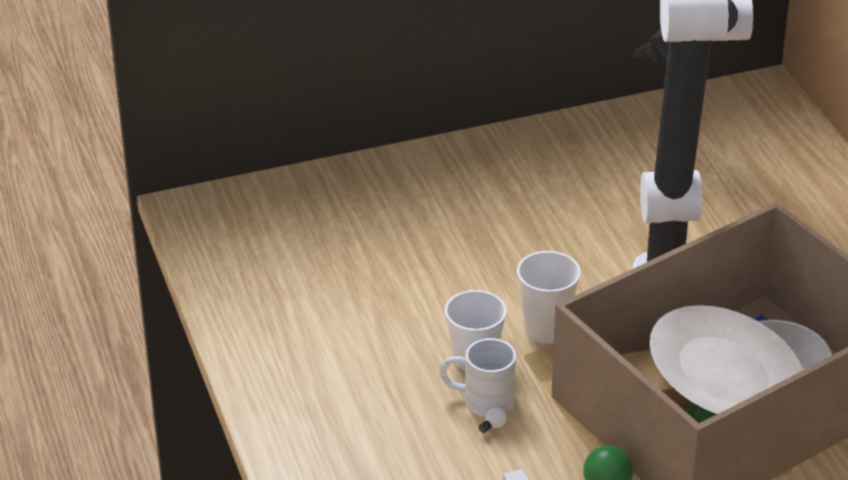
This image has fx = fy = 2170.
For this image, is the surface at (711, 132) less than 30 feet away from the camera?
yes
For this image, is the bulb at (493, 419) less than 6 feet away from the camera?
no
For this image, is the cup at (545, 290) less than 4.3 feet away from the camera?
no
